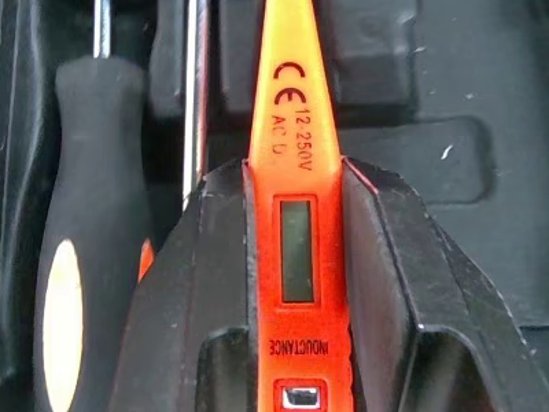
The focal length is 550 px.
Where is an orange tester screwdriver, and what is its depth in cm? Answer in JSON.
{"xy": [295, 164], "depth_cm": 9.1}
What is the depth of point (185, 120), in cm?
10.6
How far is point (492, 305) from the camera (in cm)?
6.3
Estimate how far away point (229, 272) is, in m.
0.066
